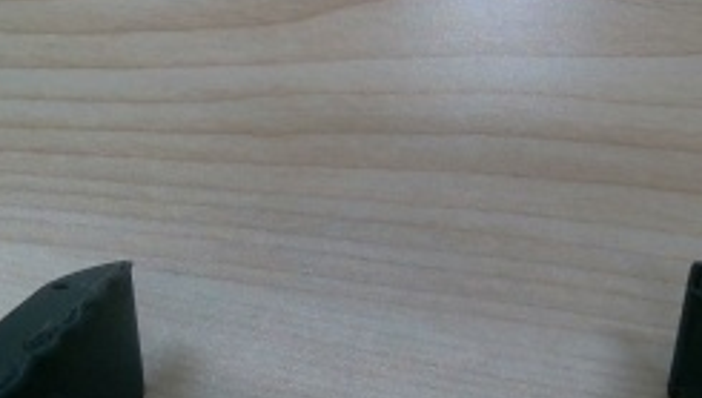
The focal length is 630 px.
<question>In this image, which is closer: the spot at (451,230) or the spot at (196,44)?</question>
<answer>the spot at (451,230)</answer>
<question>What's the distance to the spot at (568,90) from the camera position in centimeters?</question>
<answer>13.2 cm</answer>
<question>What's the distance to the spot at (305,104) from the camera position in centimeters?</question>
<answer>13.0 cm</answer>
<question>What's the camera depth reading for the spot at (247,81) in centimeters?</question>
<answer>13.4 cm</answer>
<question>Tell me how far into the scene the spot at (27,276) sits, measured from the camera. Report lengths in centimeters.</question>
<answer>10.9 cm</answer>
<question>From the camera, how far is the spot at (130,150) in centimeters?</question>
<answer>12.4 cm</answer>
